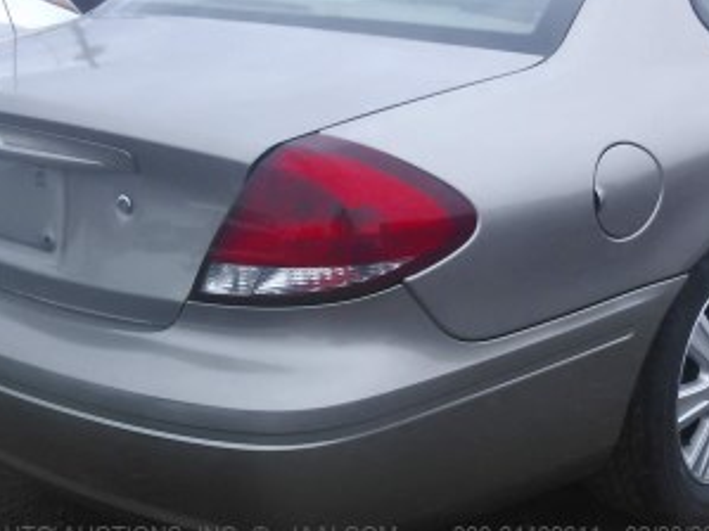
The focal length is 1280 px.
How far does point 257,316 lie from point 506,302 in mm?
431

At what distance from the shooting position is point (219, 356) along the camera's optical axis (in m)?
2.12

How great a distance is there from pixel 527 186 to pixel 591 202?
0.16m

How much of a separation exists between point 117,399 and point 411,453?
50 centimetres

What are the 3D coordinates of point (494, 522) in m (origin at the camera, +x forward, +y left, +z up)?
(2.93, -0.32, -0.59)

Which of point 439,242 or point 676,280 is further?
point 676,280

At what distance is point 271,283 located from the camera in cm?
211

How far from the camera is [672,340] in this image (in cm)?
256

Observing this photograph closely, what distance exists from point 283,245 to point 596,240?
1.99ft

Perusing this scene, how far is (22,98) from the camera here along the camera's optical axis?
243 centimetres

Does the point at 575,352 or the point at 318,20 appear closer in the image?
the point at 575,352

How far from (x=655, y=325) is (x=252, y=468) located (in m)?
0.89

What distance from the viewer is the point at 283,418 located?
2042 millimetres

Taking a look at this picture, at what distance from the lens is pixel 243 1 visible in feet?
9.78

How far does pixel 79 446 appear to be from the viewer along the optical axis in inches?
89.0

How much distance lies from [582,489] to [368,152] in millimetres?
1102

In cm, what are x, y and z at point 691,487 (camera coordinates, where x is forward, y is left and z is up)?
(277, -74, -48)

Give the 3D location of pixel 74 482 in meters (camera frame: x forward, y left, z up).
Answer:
(2.36, 0.50, -0.39)

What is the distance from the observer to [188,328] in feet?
7.11

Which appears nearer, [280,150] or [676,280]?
[280,150]

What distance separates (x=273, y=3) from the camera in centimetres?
292
